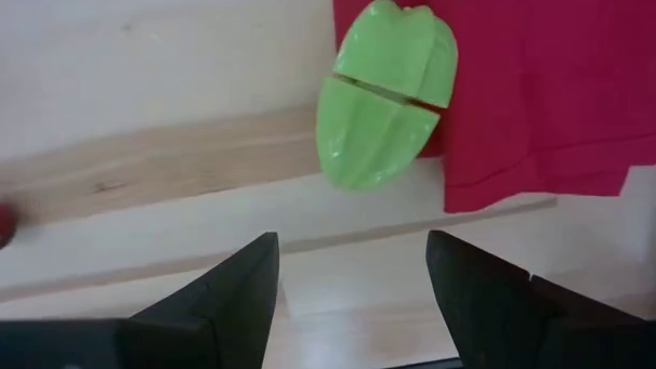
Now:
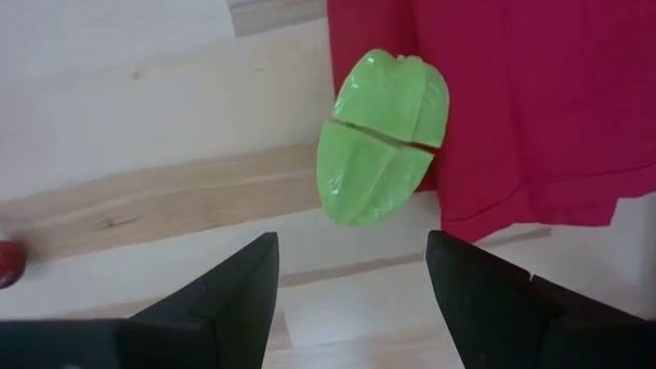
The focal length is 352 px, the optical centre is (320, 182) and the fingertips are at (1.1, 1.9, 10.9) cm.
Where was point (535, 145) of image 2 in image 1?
[546, 109]
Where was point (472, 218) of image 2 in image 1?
[477, 184]
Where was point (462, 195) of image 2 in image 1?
[468, 159]
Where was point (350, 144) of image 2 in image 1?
[352, 102]
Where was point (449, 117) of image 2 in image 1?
[457, 74]
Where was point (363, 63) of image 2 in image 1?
[366, 13]
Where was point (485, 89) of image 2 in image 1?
[496, 46]
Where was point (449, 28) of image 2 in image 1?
out of view
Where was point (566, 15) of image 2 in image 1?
out of view
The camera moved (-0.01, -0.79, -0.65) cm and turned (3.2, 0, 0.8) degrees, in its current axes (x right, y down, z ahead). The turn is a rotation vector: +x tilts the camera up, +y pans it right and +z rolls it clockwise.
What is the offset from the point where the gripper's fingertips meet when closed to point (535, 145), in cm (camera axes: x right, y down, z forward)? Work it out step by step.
In image 1: (546, 109)
Lens distortion: small
With the camera's turn undone = (546, 109) rotated by (-3.2, 0, -0.8) degrees = (543, 126)
Parallax in y = 126 - 145 = -19 px
Pixels from centre = 126 - 182 = -56 px
Depth = (focal length × move down - pixels from centre × move ahead) / parallax = (352 × (-0.79) - (-56) × (-0.65)) / (-19) = (-278.08 - 36.4) / (-19) = -314.48 / (-19) = 16.6 cm
Right of the camera = (x - centre x) × depth / focal length = (535 - 320) × 16.6 / 352 = 10.1 cm
Down from the camera = (y - centre y) × depth / focal length = (145 - 182) × 16.6 / 352 = -1.7 cm
From the fingertips = (right, down, depth) - fingertips = (10.1, -1.7, 16.6) - (1.1, 1.9, 10.9) = (9.0, -3.6, 5.7) cm
Between the fingers? no
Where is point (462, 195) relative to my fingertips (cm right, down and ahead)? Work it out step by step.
In image 1: (468, 159)
Lens distortion: small
With the camera's turn undone = (468, 159) rotated by (-3.2, 0, -0.8) degrees = (467, 177)
Parallax in y = 177 - 195 = -18 px
Pixels from centre = 177 - 182 = -5 px
Depth = (focal length × move down - pixels from centre × move ahead) / parallax = (352 × (-0.79) - (-5) × (-0.65)) / (-18) = (-278.08 - 3.25) / (-18) = -281.33 / (-18) = 15.6 cm
Right of the camera = (x - centre x) × depth / focal length = (462 - 320) × 15.6 / 352 = 6.3 cm
Down from the camera = (y - centre y) × depth / focal length = (195 - 182) × 15.6 / 352 = 0.6 cm
From the fingertips = (right, down, depth) - fingertips = (6.3, 0.6, 15.6) - (1.1, 1.9, 10.9) = (5.2, -1.3, 4.7) cm
Between the fingers? no
